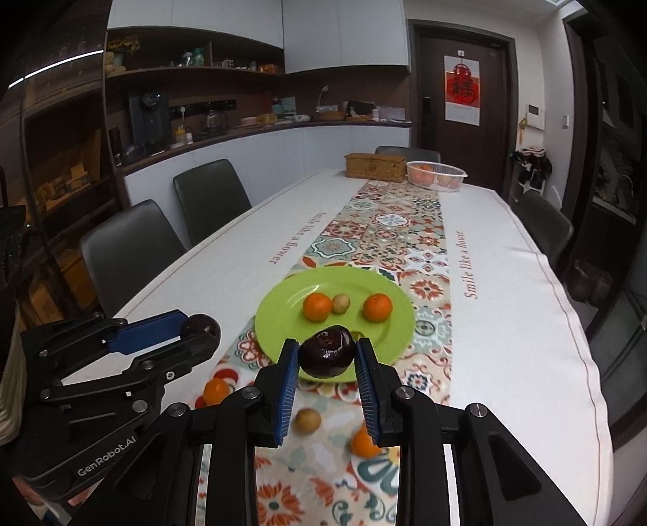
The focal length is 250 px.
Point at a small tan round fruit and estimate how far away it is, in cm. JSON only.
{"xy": [306, 421], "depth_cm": 21.5}
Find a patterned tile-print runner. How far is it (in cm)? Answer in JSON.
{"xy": [389, 231], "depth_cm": 58.7}
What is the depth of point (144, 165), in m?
0.751
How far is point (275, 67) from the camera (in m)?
1.575
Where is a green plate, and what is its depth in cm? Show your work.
Location: (279, 317)
Endpoints: (257, 313), (414, 316)
Size in the image = sqrt((414 - 257)^2 + (316 - 313)^2) = 157 px
Real size ≈ 22.2 cm
Depth = focal length * real size / size in the image = 250 * 22.2 / 157 = 35.4 cm
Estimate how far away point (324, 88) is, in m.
1.771
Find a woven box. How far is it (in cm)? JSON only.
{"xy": [378, 167], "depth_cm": 96.4}
